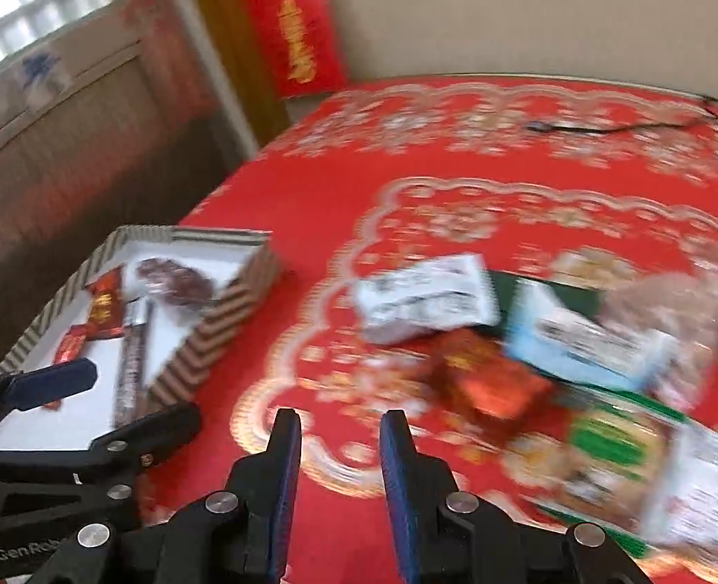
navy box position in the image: not in frame
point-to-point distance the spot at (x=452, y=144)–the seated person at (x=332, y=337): seated person not found
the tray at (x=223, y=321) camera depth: 27.9 centimetres
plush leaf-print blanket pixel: no plush leaf-print blanket in this image
